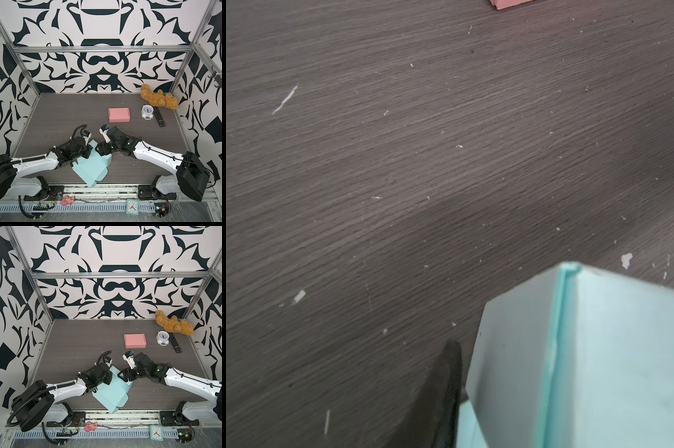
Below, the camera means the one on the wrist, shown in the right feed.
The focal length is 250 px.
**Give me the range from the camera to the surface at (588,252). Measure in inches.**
5.9in, roughly.

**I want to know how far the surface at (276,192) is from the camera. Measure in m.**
Close to 0.157m.

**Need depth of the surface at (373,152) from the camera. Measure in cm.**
I'd say 16.5cm.

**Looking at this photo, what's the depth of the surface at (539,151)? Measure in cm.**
The surface at (539,151) sits about 16.8cm away.

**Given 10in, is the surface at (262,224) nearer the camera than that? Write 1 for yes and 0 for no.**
1

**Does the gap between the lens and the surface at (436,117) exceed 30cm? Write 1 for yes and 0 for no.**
0

